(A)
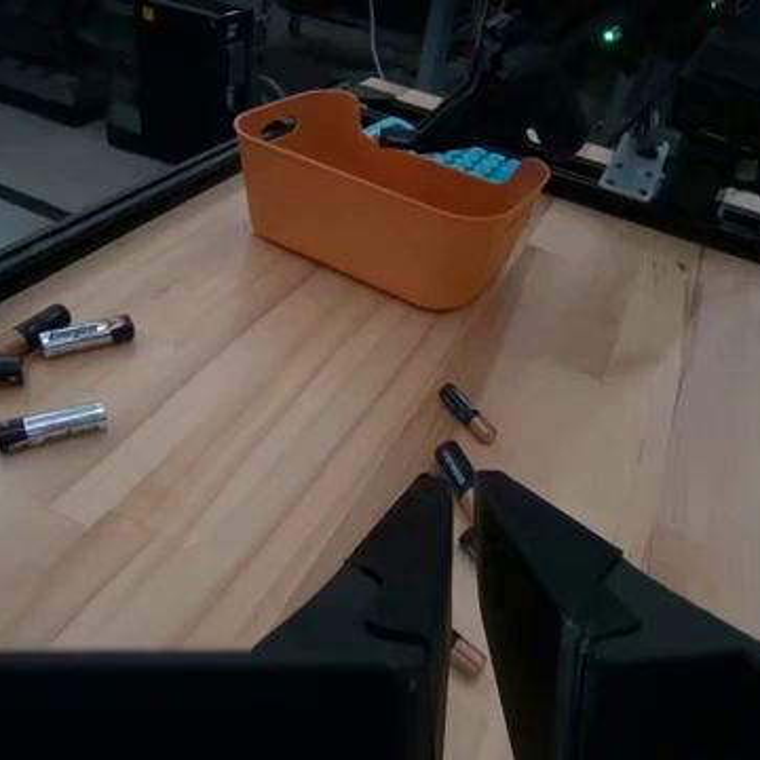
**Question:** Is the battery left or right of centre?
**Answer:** Left.

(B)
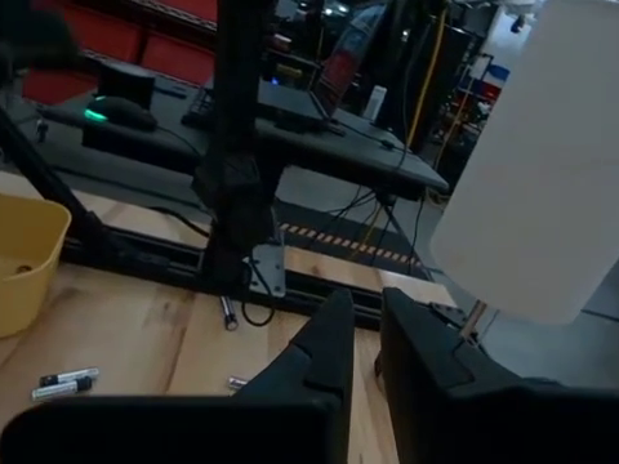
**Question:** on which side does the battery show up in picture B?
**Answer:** Left.

